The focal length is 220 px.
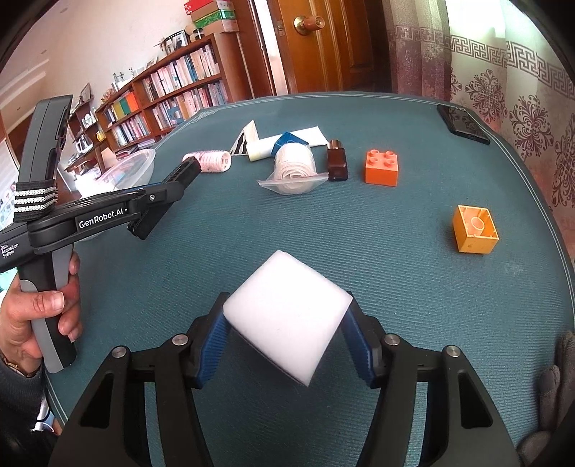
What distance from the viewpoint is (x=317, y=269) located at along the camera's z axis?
0.495 ft

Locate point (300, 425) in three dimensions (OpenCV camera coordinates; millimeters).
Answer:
(9, 100, 88)

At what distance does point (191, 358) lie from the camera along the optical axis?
6.8 cm

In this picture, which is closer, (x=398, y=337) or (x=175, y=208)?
(x=398, y=337)

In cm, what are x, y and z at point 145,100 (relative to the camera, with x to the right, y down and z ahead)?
(-105.5, -106.2, 118.1)

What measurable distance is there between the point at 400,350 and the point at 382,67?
3.698ft

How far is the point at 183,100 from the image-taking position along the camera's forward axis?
1.157m

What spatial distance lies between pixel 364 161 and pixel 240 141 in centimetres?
15.8

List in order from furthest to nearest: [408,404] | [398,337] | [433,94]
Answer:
[433,94]
[398,337]
[408,404]

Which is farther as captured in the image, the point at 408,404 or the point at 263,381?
the point at 263,381

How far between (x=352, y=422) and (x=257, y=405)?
0.054 m

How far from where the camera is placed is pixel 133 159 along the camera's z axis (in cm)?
35.2

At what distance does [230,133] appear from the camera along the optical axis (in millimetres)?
363

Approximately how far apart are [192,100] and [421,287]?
155.4cm

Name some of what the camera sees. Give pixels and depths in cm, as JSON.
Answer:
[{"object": "table", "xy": [360, 229], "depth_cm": 16.6}, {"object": "white sponge", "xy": [288, 309], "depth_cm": 9.8}]

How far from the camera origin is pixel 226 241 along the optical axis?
18.5 centimetres

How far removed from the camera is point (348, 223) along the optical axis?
0.172m

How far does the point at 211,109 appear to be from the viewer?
560 mm
